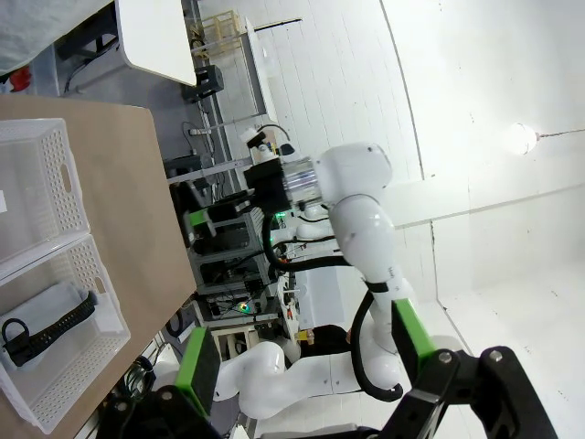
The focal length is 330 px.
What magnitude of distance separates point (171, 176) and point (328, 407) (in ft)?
8.671

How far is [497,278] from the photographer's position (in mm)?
4321

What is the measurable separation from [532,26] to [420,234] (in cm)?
363.4

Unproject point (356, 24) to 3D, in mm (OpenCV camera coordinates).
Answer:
(794, -2579, 3686)

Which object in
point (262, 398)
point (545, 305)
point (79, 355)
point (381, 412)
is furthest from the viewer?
point (545, 305)

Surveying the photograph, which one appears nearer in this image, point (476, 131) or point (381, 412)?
point (381, 412)

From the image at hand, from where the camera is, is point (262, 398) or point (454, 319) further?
point (454, 319)

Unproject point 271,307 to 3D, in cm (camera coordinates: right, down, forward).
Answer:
(-19.0, 70.3, 276.0)

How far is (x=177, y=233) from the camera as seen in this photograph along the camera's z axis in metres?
0.993

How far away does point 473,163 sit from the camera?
3.968 m

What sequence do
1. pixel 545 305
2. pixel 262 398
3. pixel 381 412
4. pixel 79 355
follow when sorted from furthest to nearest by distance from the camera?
pixel 545 305
pixel 381 412
pixel 262 398
pixel 79 355

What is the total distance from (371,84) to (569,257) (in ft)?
13.839

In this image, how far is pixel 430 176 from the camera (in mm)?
4094

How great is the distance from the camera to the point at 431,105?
3.852 metres

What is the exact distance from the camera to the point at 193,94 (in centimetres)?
325.5

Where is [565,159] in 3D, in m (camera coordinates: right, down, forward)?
(4.066, -0.980, 3.716)

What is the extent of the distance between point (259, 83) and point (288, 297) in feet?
6.654

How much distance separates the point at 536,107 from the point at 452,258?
8.383ft

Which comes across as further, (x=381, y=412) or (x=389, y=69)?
(x=389, y=69)

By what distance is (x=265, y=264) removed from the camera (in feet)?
8.147

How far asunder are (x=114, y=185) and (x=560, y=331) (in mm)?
4432

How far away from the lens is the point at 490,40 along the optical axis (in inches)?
136.85

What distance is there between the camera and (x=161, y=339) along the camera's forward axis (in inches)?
37.97
